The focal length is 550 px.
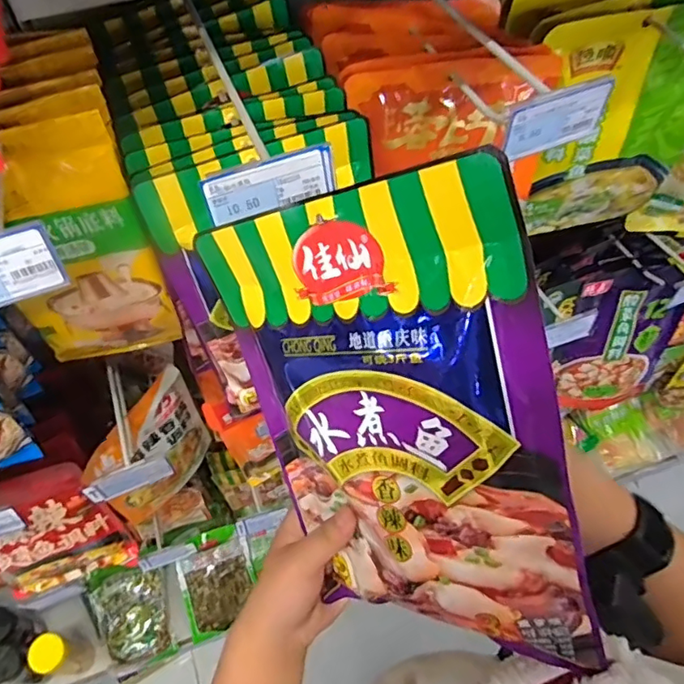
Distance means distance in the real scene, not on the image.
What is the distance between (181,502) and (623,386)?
0.819 meters

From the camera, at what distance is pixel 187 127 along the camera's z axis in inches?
17.04

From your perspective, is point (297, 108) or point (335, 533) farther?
point (297, 108)

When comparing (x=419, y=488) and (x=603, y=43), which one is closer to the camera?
(x=419, y=488)

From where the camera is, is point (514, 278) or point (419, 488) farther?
point (419, 488)

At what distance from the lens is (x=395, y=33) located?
0.520 metres

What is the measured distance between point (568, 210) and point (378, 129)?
13.65 inches

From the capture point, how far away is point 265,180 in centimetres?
34.1

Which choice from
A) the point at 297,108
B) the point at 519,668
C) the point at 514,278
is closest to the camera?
the point at 514,278

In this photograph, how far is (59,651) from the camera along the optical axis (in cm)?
100.4

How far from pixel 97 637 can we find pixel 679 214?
134.4 cm

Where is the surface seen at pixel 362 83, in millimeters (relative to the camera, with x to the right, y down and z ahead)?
(17, -223, 481)

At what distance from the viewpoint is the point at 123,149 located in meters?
0.423

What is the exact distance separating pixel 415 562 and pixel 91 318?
1.337ft

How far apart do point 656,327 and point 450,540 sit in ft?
2.564

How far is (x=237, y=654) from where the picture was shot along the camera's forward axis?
351 millimetres

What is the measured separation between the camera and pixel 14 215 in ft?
1.471

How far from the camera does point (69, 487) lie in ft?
2.215

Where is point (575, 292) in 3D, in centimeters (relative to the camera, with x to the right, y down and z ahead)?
(33.4, -7.1, 80.9)

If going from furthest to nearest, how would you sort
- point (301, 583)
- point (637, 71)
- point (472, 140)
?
point (637, 71)
point (472, 140)
point (301, 583)

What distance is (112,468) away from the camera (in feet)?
2.257

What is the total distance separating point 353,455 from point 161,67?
15.34 inches

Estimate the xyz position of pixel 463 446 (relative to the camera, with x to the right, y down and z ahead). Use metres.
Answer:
(0.057, 0.049, 0.260)
